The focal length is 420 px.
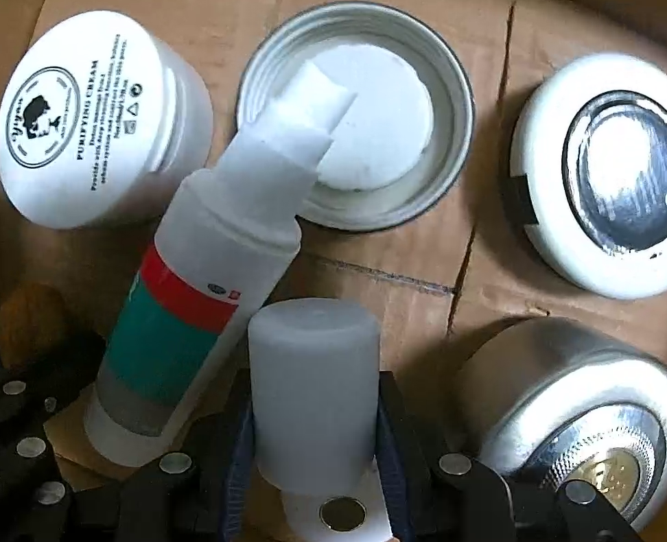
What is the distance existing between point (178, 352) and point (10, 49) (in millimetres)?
154

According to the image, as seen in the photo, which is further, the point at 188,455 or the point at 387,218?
the point at 387,218

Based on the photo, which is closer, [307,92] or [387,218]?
[307,92]

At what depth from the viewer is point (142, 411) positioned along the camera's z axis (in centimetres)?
11.1

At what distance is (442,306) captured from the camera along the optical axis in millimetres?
132

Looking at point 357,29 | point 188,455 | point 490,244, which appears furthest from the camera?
point 490,244

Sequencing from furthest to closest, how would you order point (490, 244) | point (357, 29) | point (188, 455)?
point (490, 244)
point (357, 29)
point (188, 455)

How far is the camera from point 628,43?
11.1cm

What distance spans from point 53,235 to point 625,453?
197 mm

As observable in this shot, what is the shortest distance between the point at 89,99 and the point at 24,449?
0.089m

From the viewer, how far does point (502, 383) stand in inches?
3.73

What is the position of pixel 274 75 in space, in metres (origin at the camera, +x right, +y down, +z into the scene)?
(-0.015, -0.053, 0.105)

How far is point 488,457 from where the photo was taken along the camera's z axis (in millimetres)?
82

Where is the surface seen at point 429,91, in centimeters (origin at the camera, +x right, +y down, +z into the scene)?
(2.6, -4.7, 10.3)

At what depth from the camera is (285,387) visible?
9.3 centimetres

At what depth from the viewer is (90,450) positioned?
0.149 metres

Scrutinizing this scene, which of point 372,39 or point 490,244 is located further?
point 490,244

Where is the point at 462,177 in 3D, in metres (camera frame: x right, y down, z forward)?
(0.041, -0.029, 0.127)

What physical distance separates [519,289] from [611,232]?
3.9 cm

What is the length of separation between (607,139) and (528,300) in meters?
0.058

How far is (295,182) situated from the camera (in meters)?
0.087

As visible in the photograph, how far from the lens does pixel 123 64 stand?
9.1 cm

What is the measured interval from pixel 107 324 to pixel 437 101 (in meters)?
0.135
